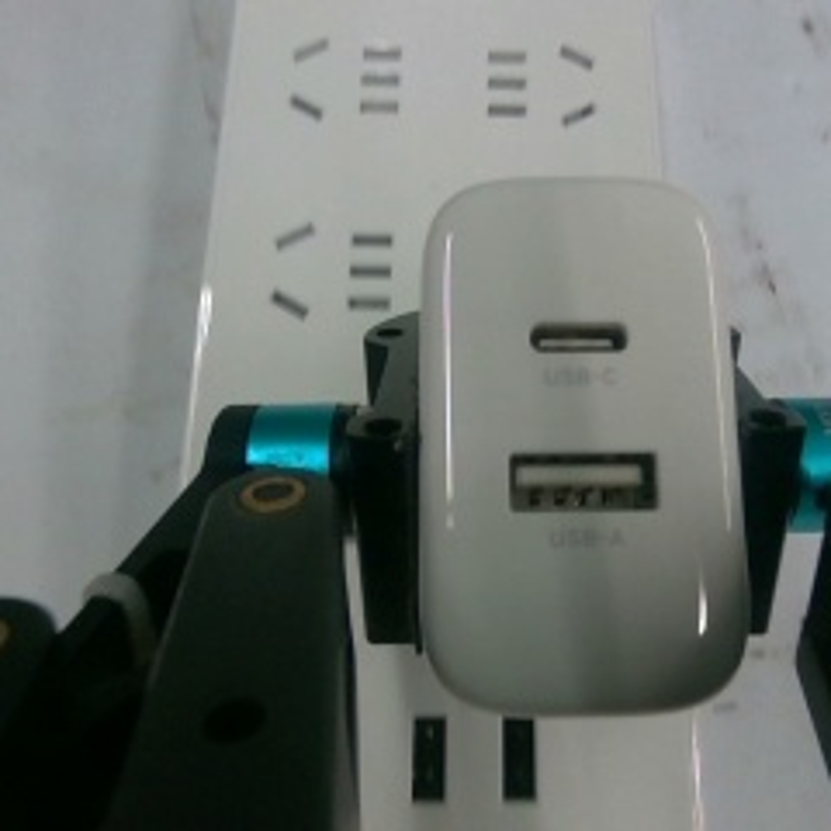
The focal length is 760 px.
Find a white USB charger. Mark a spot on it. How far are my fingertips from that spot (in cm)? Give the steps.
Where the fingertips would meet: pixel (543, 458), depth ≈ 11.2 cm
White USB charger: pixel (583, 451), depth ≈ 8.1 cm
Forward = object depth − fingertip depth = 8.1 − 11.2 = -3.1 cm
Right of the fingertips ≈ 0.2 cm
Down from the fingertips ≈ -0.2 cm
Straight-line distance = √(forward² + right² + down²) = √((-3.1)² + 0.2² + (-0.2)²) = 3.1 cm
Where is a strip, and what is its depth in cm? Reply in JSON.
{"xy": [444, 105], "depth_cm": 14.9}
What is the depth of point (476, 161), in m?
0.15
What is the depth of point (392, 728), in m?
0.12
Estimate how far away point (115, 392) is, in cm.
16.1
